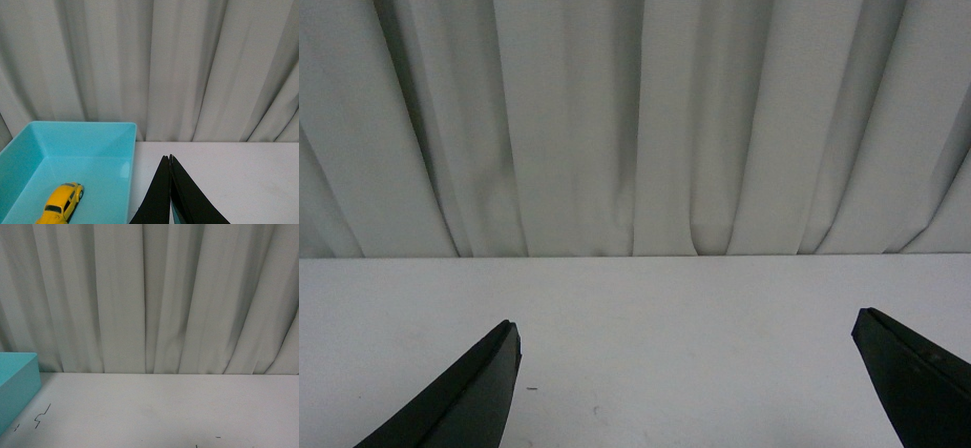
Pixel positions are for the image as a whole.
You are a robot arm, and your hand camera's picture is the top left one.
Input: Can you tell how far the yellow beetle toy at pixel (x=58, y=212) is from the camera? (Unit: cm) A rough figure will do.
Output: Roughly 32 cm.
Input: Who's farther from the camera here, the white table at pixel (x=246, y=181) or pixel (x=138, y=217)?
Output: The white table at pixel (x=246, y=181).
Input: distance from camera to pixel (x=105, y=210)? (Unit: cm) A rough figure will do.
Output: Roughly 36 cm.
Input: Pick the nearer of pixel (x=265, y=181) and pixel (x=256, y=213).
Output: Pixel (x=256, y=213).
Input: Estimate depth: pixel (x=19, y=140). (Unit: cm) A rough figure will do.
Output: Roughly 39 cm.
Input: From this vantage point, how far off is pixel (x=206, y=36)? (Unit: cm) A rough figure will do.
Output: Roughly 38 cm.
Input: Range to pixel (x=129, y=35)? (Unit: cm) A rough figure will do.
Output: Roughly 37 cm.
